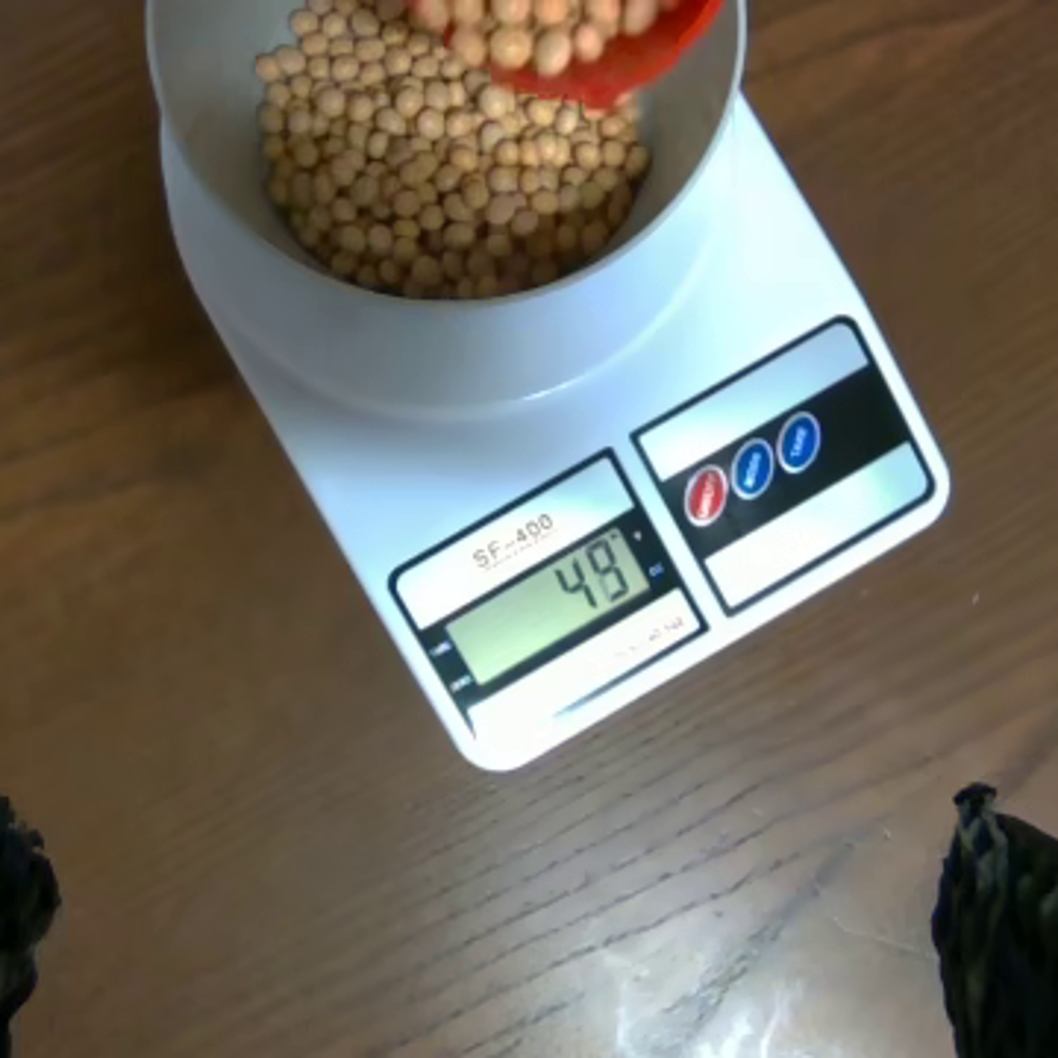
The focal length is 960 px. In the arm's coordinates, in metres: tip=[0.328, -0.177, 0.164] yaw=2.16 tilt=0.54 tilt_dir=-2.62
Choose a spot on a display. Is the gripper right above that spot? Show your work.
Display: pixel (592, 577)
Spot straight below the gripper: (467, 709)
Error right in the image ≈ 0.033 m
Error up in the image ≈ 0.035 m
Image right, in the arm's axes = (cos(yaw), sin(yaw)) = (cos(2.16), sin(2.16)) = (-0.556, 0.831)
Image up, in the arm's axes = (-sin(yaw), cos(yaw)) = (-0.831, -0.556)
Move = error right × image right + error up × image up = 0.033 × (-0.556, 0.831) + 0.035 × (-0.831, -0.556) = (-0.047, 0.008) m
New position = tip + move = (0.328, -0.177) + (-0.047, 0.008) = (0.281, -0.169) m
Distance to move = √((-0.047)² + 0.008²) = 0.048 m
Lined up (within 0.02 m)? 0.048 ≥ 0.02, so no
